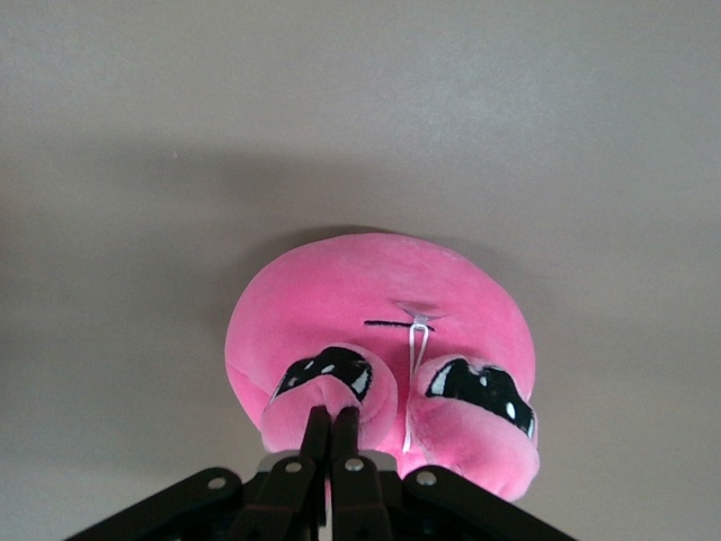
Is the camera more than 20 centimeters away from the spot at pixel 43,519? Yep.
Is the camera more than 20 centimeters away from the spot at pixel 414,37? Yep.
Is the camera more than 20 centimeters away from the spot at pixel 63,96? Yep.
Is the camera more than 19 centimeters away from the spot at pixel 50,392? Yep.
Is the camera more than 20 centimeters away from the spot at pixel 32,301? Yep.
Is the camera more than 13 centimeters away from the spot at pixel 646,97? Yep.
